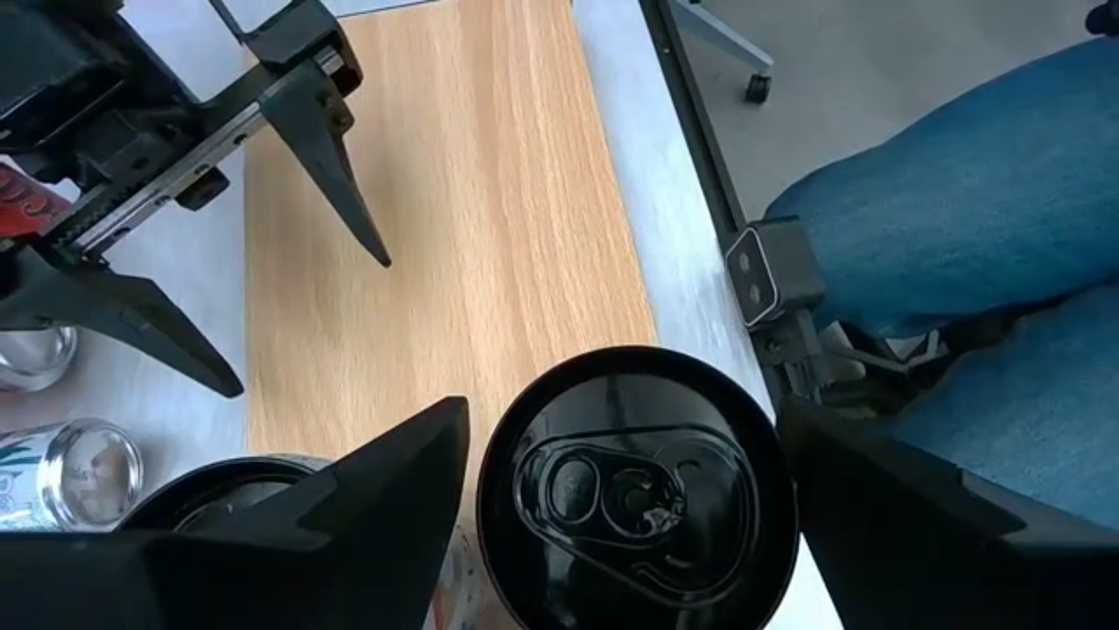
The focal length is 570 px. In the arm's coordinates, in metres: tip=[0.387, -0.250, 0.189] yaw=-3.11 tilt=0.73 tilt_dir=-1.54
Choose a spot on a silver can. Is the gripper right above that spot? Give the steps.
Silver can: pixel (72, 466)
Going straight down, the gripper lands at: (591, 489)
Gap right in the picture ≈ -0.232 m
Gap up in the picture ≈ 0.010 m
Picture right, in the arm's axes = (cos(yaw), sin(yaw)) = (cos(-3.11), sin(-3.11)) = (-1.000, -0.032)
Picture up, in the arm's axes = (-sin(yaw), cos(yaw)) = (0.032, -1.000)
Move = gap right × picture right + gap up × picture up = -0.232 × (-1.000, -0.032) + 0.010 × (0.032, -1.000) = (0.232, -0.003) m
Target = tip + move = (0.387, -0.250) + (0.232, -0.003) = (0.619, -0.253) m
Distance to move = √(0.232² + (-0.003)²) = 0.232 m
Lined up (within 0.02 m)? 0.232 ≥ 0.02, so no
